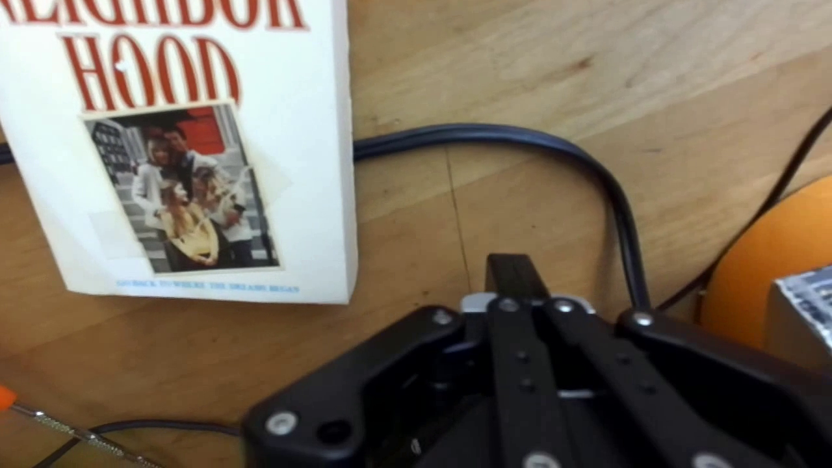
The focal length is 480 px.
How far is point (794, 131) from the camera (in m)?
0.173
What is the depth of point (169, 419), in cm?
25.3
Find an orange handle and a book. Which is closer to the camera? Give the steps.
Orange handle: at (7, 395), depth ≈ 22.0 cm
Book: at (177, 122), depth ≈ 14.5 cm
Compare the depths: 14.5 < 22.0
Closer: book
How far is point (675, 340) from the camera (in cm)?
11.1
